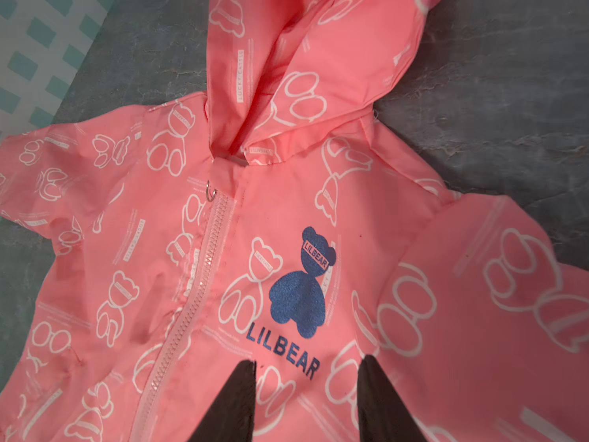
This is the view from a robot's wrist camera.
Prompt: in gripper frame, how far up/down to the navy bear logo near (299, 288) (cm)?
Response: The TCP, moving up or down in the gripper's frame to center on the navy bear logo near (299, 288), needs to go 3 cm down.

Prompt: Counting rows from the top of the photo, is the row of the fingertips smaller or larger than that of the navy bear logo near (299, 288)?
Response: The row number is larger for the fingertips.

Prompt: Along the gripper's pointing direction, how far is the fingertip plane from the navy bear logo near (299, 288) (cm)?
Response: The navy bear logo near (299, 288) is 9 cm ahead.

